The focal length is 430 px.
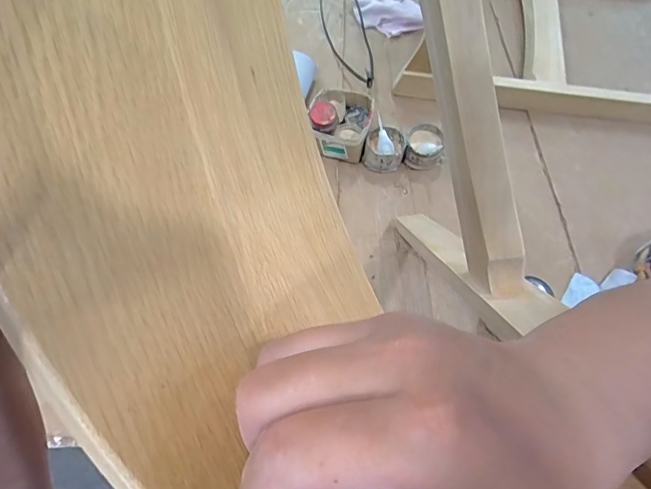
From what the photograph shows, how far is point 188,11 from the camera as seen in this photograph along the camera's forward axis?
0.542 ft

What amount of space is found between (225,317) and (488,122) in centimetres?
32.4

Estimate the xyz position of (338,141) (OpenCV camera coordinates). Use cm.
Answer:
(2.6, -20.8, 87.2)

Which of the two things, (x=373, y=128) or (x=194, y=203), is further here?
(x=373, y=128)

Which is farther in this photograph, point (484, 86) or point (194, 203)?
point (484, 86)

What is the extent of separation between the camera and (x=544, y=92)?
0.920 m

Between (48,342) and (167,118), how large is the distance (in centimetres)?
8.4

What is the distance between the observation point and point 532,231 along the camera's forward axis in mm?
834

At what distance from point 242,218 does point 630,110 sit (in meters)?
1.027

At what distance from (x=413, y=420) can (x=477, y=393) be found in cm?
2.1

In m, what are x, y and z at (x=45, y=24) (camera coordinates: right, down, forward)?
(-0.079, -0.062, 0.121)

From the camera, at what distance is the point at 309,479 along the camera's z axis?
106mm

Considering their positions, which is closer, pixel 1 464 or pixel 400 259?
pixel 1 464

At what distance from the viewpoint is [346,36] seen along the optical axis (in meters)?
1.121

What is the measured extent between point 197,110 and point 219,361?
0.311ft

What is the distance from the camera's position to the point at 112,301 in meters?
0.129

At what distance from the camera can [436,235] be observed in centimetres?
65.5

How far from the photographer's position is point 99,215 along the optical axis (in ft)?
0.427

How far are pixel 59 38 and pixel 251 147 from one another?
0.081m

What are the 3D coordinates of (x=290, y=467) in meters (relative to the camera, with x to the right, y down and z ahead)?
(-0.009, 0.056, 0.108)

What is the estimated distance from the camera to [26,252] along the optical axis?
0.112 metres

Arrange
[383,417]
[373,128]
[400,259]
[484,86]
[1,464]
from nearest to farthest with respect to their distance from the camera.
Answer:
[383,417], [1,464], [484,86], [400,259], [373,128]

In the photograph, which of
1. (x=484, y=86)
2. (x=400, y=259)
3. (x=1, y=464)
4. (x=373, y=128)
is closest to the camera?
(x=1, y=464)
